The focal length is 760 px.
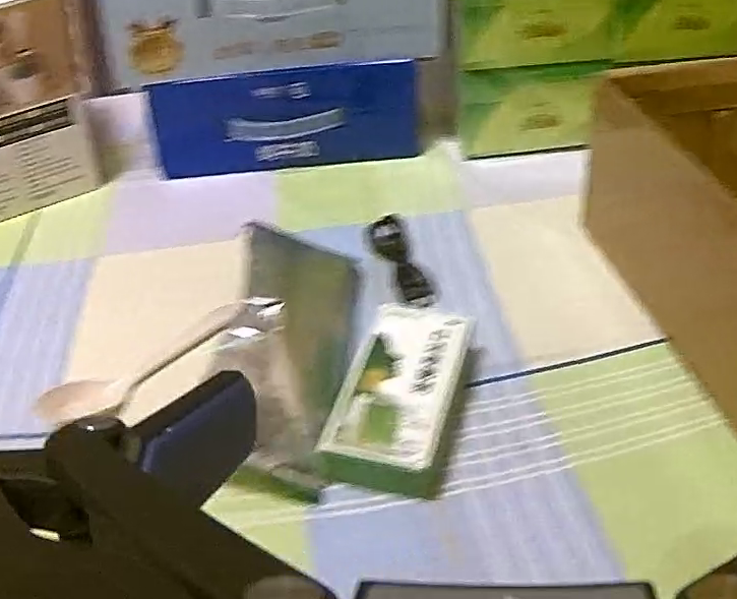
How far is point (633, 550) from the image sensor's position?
35.3 centimetres

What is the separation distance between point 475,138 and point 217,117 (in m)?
0.220

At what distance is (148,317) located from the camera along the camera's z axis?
51.3cm

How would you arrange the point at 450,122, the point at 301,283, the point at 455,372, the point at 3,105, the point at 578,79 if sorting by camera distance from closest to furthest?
1. the point at 455,372
2. the point at 301,283
3. the point at 3,105
4. the point at 578,79
5. the point at 450,122

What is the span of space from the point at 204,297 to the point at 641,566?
33.5 centimetres

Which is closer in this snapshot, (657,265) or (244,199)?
(657,265)

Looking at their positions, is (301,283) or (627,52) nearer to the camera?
(301,283)

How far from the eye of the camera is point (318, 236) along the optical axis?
57.5cm

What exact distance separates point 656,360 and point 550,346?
0.068m

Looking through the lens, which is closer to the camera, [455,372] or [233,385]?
[233,385]

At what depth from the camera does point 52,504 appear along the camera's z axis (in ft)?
0.297

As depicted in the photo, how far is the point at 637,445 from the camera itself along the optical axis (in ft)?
1.329

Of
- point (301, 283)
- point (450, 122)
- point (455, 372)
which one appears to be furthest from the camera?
point (450, 122)

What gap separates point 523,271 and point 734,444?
0.649ft

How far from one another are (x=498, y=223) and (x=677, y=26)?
0.234m

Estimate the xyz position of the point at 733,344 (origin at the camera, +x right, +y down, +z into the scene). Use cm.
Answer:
(19.9, 2.9, 38.4)

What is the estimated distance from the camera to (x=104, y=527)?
81 mm

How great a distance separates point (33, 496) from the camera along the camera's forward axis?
9.0 cm

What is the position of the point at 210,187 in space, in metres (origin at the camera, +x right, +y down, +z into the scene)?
(-0.135, -0.091, 0.632)

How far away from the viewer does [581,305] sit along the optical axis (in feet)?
1.633

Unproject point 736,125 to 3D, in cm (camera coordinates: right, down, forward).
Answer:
(28.1, -13.1, 52.3)

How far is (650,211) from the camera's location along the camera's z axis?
44.5 centimetres

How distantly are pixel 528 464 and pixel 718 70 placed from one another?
0.315 m
